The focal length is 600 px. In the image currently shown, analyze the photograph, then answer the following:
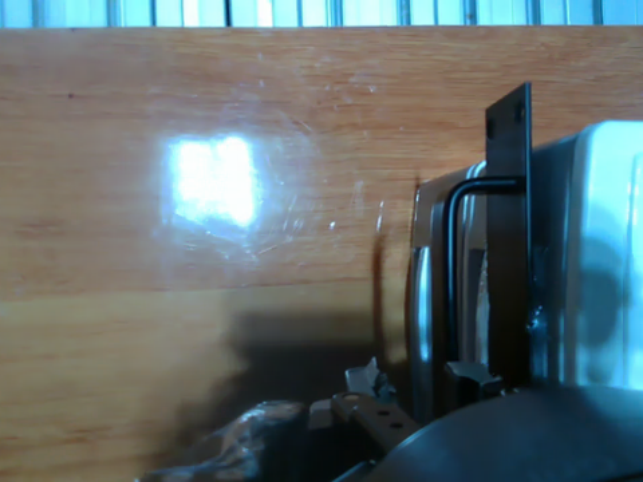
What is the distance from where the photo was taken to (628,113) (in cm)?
41.7

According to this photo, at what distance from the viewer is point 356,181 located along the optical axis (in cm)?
39.4

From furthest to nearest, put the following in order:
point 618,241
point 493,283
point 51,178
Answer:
point 51,178 → point 493,283 → point 618,241

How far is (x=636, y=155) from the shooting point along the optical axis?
8.08 inches

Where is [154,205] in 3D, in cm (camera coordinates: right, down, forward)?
(-10.4, -2.2, 37.7)

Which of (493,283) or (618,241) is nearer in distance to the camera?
(618,241)

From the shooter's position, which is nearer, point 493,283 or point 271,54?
point 493,283

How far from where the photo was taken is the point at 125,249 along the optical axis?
0.37 meters

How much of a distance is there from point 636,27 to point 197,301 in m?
0.35

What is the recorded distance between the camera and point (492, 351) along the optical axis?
252mm

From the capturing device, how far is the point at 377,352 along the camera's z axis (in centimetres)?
39.5

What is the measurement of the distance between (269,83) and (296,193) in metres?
0.07

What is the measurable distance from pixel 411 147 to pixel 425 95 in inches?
1.39

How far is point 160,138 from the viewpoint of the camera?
1.238 feet

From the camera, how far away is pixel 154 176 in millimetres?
377

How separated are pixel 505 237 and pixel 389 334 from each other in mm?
168

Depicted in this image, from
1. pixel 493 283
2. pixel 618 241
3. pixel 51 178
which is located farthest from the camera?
pixel 51 178

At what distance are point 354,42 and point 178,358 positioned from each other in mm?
230

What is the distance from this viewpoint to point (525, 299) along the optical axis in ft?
0.74

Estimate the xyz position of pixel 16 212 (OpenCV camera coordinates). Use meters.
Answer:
(-0.185, -0.017, 0.366)

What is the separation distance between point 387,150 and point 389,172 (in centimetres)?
1.4

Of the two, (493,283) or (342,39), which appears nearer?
(493,283)

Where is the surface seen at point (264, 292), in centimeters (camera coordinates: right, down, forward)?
(-3.6, 3.3, 38.5)
